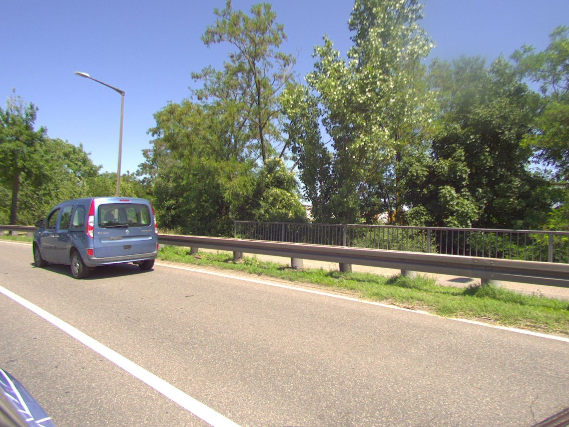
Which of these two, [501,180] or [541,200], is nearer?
[541,200]

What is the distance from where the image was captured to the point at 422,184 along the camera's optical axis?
40.8ft

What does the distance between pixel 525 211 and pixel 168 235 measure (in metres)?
10.7

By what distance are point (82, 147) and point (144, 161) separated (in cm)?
2044

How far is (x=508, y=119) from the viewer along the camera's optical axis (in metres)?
11.2

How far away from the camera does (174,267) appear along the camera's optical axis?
9404 mm

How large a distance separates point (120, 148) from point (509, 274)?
21593mm

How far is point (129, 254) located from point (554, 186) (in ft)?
39.4

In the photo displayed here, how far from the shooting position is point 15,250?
1424cm

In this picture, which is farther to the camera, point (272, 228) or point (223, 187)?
point (223, 187)

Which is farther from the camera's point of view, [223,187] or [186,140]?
[223,187]

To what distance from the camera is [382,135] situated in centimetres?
955

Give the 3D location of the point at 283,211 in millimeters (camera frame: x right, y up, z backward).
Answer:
(-32, 67, -13216)

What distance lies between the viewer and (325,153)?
10.7 m

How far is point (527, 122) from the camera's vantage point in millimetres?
11851

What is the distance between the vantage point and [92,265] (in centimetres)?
736

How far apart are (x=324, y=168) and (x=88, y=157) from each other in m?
48.6

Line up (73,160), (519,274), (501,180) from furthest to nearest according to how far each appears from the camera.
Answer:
(73,160) > (501,180) > (519,274)

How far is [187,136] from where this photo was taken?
43.1 feet

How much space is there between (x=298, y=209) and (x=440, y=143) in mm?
6224

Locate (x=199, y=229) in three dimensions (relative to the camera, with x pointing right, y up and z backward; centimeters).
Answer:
(-408, -74, -1729)

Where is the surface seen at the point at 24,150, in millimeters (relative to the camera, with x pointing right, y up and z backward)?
(-14575, 3443, -20350)

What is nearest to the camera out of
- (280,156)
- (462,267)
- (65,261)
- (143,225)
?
(462,267)
